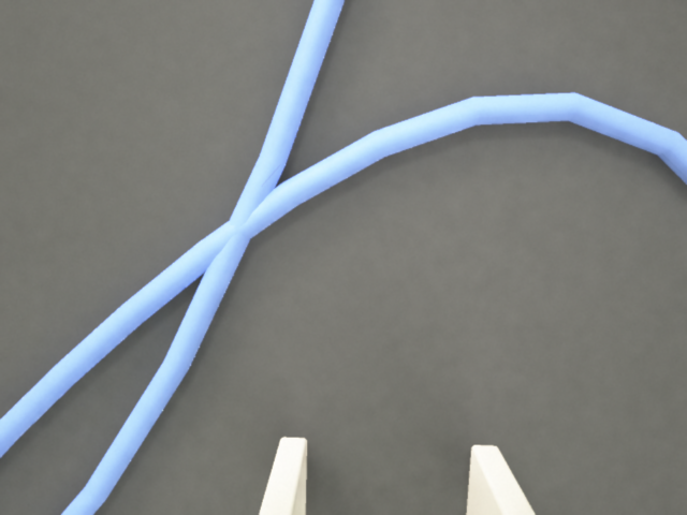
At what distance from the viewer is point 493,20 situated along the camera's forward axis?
98mm

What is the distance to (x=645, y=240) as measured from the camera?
106 mm

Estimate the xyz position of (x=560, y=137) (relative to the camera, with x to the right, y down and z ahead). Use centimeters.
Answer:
(4.7, -2.6, 10.2)

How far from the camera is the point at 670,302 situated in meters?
0.108

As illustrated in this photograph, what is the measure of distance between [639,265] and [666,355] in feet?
0.075

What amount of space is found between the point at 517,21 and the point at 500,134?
2.3cm

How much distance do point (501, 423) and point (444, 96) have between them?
7.6cm

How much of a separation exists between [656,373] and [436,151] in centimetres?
7.4

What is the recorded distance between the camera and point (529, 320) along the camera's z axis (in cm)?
10.7

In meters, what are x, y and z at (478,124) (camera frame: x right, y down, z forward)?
(0.029, -0.029, 0.101)

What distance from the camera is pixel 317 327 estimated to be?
106 millimetres

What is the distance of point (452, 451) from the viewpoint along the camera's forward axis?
4.39 inches

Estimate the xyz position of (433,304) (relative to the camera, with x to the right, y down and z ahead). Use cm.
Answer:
(2.0, 1.1, 10.6)

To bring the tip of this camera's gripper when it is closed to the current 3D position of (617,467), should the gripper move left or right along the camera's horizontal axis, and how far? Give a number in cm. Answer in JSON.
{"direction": "right", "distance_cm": 5.6}

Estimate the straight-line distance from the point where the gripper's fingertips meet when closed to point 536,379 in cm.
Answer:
4.2

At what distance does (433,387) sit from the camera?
10.9 centimetres

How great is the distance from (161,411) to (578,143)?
109 mm

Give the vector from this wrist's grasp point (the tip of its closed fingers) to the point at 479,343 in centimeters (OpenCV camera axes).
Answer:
(2.1, -3.1, 0.1)

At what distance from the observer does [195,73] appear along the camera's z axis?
9.8 cm

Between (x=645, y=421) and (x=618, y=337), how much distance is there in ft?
0.073

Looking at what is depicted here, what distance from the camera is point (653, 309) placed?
10.8 cm
